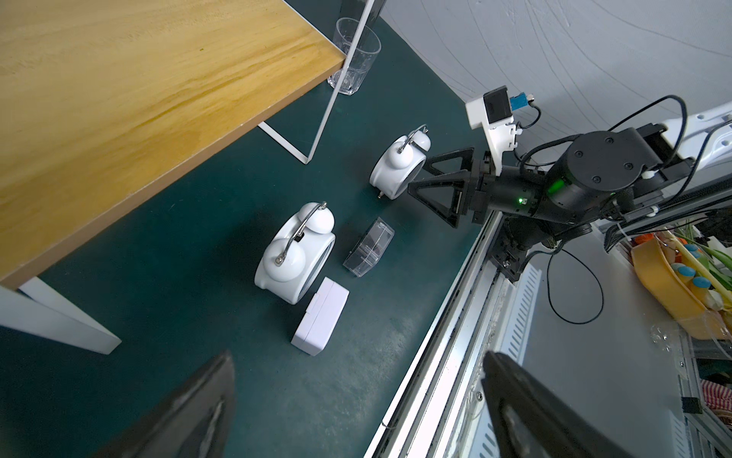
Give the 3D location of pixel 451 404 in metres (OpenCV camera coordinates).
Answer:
(0.112, 0.214, 0.323)

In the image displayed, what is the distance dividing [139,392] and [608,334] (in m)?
0.76

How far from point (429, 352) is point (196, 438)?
1.038 feet

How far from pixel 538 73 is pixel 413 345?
2.122 ft

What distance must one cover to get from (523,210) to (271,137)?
0.35 metres

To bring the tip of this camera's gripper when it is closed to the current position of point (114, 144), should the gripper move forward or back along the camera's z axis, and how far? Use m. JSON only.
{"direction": "forward", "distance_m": 0.043}

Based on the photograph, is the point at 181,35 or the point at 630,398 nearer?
the point at 181,35

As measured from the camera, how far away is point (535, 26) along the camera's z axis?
557 millimetres

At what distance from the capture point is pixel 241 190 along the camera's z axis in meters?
0.33

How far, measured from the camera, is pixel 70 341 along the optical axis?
0.604ft

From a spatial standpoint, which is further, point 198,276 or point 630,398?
point 630,398

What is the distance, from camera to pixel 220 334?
10.07 inches

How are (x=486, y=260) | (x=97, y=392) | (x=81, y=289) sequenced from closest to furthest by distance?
1. (x=97, y=392)
2. (x=81, y=289)
3. (x=486, y=260)

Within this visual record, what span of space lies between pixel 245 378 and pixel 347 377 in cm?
10.7

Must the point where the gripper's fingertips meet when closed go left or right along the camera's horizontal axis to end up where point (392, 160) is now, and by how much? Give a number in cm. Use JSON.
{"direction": "right", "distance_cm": 3.9}

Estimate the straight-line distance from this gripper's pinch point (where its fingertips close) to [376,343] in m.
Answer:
0.24

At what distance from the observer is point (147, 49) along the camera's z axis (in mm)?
166

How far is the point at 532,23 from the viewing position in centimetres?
55.7

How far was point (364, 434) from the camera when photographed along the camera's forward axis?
10.75 inches

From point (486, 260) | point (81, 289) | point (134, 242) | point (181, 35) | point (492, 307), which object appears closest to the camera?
point (181, 35)

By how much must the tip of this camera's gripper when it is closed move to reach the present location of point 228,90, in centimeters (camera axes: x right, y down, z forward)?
(-9.5, -13.8, 8.6)

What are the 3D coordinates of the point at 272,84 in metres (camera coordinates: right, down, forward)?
(-0.071, -0.101, 0.200)

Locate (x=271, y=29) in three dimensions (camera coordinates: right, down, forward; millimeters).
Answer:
(-80, -158, 223)

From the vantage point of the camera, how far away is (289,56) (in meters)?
0.22

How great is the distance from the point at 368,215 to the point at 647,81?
63.9 centimetres

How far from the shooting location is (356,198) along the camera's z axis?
39.8cm

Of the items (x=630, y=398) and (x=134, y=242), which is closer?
(x=134, y=242)
